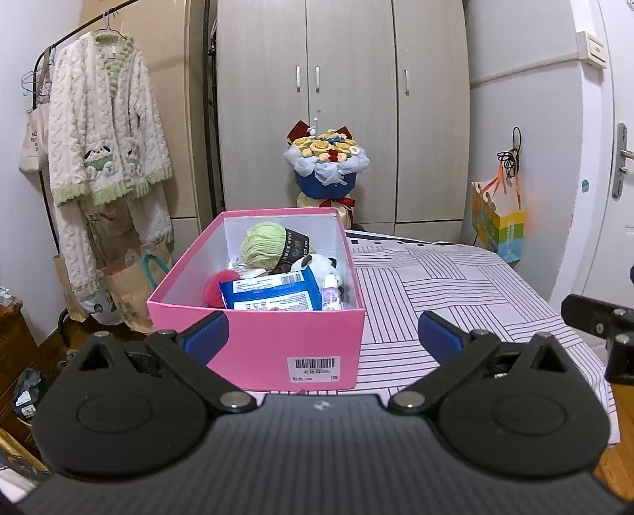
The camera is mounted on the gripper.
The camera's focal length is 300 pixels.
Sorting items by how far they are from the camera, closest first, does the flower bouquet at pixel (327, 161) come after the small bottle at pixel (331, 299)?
yes

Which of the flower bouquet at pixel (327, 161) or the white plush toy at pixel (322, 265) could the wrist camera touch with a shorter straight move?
the white plush toy

